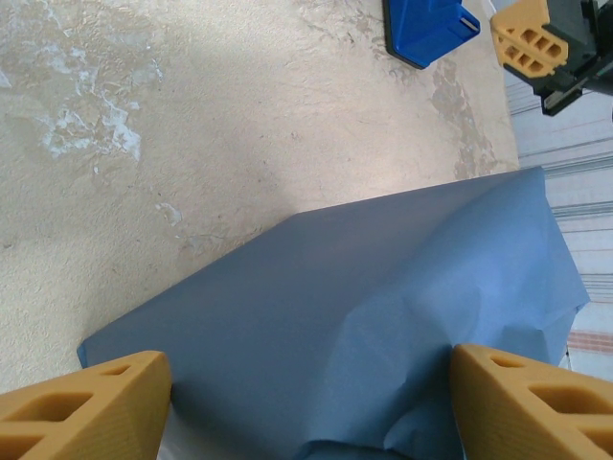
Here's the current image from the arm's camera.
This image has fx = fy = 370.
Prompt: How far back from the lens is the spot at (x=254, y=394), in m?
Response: Somewhere near 0.08 m.

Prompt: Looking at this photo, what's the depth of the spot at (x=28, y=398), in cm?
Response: 7 cm from the camera.

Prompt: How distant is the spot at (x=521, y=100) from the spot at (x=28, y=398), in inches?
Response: Approximately 29 in.

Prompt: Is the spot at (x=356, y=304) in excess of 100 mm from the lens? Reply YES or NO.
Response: NO.

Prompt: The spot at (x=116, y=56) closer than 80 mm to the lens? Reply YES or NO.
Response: NO.

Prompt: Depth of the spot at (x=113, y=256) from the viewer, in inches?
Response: Close to 7 in.

